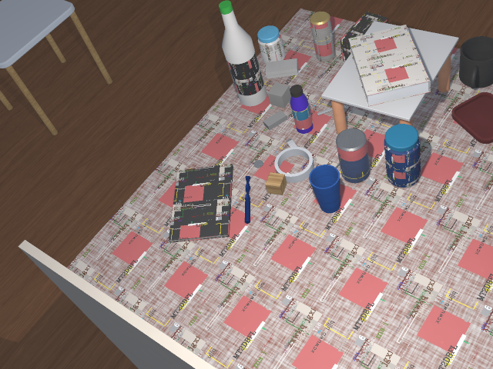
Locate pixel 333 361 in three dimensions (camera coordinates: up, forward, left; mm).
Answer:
(-337, 1165, -165)

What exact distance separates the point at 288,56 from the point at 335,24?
0.175 m

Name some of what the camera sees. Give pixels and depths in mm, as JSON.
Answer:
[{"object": "bottle", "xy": [300, 110], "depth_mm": 1468}, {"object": "book", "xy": [388, 65], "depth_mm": 1356}]

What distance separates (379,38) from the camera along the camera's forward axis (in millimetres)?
1417

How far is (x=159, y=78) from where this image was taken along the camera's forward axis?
2995mm

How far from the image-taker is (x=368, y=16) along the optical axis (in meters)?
1.629

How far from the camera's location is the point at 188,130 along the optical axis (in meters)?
2.728

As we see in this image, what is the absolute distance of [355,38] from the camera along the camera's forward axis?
4.711ft

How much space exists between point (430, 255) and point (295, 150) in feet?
1.354

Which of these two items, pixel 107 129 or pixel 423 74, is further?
pixel 107 129

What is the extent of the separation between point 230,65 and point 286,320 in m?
0.659

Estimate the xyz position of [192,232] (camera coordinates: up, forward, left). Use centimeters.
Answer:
(-11.1, 141.3, 12.5)

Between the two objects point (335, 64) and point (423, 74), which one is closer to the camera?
point (423, 74)

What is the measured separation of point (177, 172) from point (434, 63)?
66.1 centimetres

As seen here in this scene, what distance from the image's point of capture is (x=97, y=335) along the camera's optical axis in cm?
219.8

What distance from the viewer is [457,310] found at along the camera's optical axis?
116.9 centimetres

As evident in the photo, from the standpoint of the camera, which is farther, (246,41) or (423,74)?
(246,41)

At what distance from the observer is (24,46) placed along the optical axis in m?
2.602
